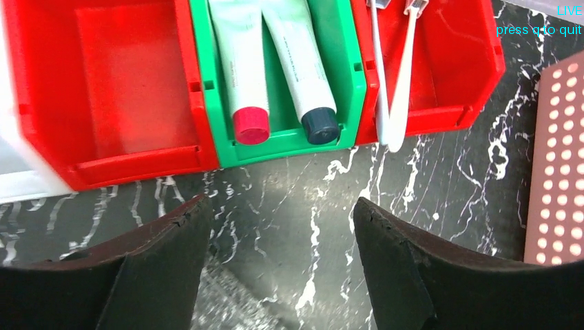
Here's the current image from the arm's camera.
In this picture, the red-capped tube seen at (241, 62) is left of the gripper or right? Going by the photo, left.
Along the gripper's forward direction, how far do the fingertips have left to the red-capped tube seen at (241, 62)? The red-capped tube seen at (241, 62) is 14.2 cm ahead.
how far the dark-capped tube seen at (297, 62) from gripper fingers 14.3 cm away.
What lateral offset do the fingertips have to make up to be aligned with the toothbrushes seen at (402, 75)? Probably 10.6 cm right.
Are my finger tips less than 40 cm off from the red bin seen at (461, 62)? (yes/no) Yes.
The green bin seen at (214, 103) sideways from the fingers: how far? Best guess: 4.8 cm left.
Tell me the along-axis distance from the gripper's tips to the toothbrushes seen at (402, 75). Close to 15.3 cm.
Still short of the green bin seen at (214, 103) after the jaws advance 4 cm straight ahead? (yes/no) Yes.
